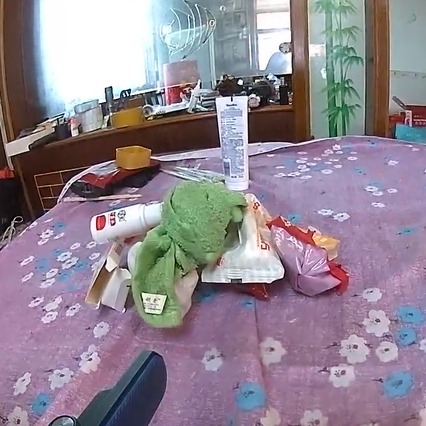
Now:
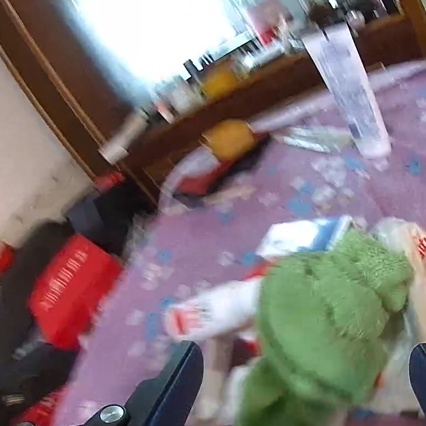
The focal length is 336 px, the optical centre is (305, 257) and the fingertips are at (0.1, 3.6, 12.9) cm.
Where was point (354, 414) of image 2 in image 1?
[201, 285]
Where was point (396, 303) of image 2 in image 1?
[236, 217]
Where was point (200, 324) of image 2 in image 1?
[115, 223]
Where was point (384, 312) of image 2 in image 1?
[230, 211]
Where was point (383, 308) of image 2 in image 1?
[230, 212]
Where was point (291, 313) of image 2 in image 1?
[188, 192]
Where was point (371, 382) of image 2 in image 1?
[217, 254]
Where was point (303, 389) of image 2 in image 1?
[186, 227]
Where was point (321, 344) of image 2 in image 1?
[200, 208]
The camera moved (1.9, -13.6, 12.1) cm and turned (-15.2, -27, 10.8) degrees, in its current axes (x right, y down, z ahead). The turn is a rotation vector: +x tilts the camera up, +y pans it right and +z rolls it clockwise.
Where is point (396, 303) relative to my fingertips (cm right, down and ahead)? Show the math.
Match in image 1: (236, 217)
Lens distortion: small
Corrected for the turn = (236, 217) rotated by (15.2, 27, -10.8) degrees = (382, 119)
Parallax in y = 119 - 303 = -184 px
Pixels from centre = 119 - 257 = -138 px
Depth = (focal length · move down - pixels from centre · move ahead) / parallax = (336 · (-13.6) - (-138) · 12.1) / (-184) = (-4569.6 - (-1669.8)) / (-184) = -2899.8 / (-184) = 15.8 cm
Right of the camera = (x - centre x) · depth / focal length = (396 - 305) · 15.8 / 336 = 4.3 cm
Down from the camera = (y - centre y) · depth / focal length = (303 - 257) · 15.8 / 336 = 2.2 cm
Offset = (right, down, depth) - fingertips = (4.3, 2.2, 15.8) - (0.1, 3.6, 12.9) = (4.2, -1.4, 2.9) cm
Is that point where the fingertips would close? no
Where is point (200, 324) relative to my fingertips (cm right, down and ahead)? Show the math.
Match in image 1: (115, 223)
Lens distortion: large, but it has little effect on this depth
Corrected for the turn = (115, 223) rotated by (15.2, 27, -10.8) degrees = (275, 158)
Parallax in y = 158 - 324 = -166 px
Pixels from centre = 158 - 257 = -99 px
Depth = (focal length · move down - pixels from centre · move ahead) / parallax = (336 · (-13.6) - (-99) · 12.1) / (-166) = (-4569.6 - (-1197.9)) / (-166) = -3371.7 / (-166) = 20.3 cm
Right of the camera ≈ -6.7 cm
Down from the camera ≈ 4.3 cm
Offset = (right, down, depth) - fingertips = (-6.7, 4.3, 20.3) - (0.1, 3.6, 12.9) = (-6.8, 0.7, 7.4) cm
Is that point where the fingertips would close? no
